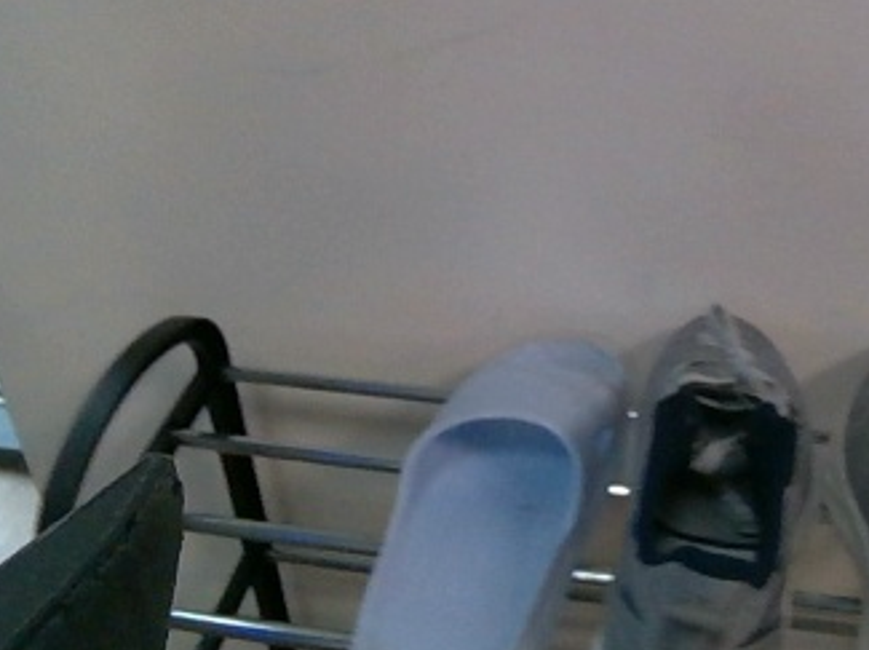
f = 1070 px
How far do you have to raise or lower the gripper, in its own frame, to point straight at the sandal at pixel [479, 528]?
down by 293 mm
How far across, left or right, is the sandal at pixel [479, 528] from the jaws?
left by 36 mm
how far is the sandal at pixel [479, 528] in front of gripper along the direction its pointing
294 mm
